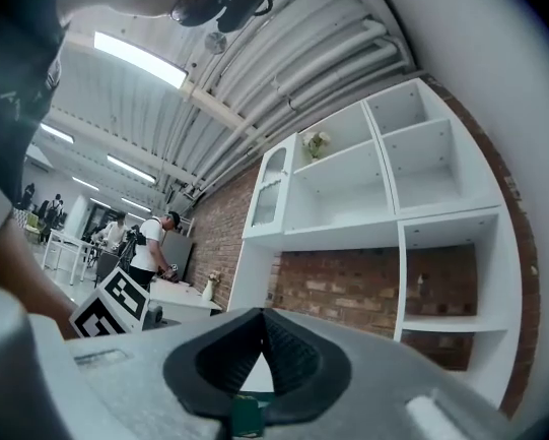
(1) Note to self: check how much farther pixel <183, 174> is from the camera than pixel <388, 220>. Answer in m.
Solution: 2.77 m
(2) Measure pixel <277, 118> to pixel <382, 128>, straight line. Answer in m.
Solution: 1.06 m
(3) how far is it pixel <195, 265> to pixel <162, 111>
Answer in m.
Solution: 2.53 m
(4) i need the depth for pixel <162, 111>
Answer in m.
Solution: 1.77 m
